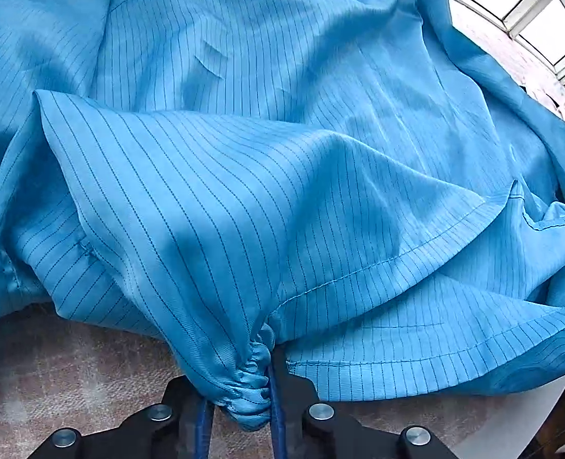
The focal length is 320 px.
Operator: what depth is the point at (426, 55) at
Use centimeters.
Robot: Somewhere near 24.7 centimeters.
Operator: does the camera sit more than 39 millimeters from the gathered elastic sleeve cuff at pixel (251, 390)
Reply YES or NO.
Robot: YES
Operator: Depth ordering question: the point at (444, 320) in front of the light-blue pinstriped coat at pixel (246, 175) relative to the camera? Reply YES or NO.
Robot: NO
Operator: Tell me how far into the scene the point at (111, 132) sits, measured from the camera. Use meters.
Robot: It's about 0.082 meters away.
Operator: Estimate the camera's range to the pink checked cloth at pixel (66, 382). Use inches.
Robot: 3.6 inches from the camera.
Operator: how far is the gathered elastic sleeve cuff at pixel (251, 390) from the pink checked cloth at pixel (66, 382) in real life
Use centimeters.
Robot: Looks like 7.7 centimeters.
